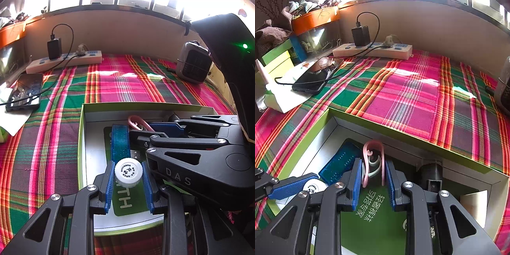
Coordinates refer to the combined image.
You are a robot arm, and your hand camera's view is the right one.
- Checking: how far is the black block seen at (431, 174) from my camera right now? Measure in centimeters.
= 9.8
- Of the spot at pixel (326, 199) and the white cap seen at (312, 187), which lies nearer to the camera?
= spot at pixel (326, 199)
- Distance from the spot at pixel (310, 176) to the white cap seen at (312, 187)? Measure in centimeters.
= 1.3
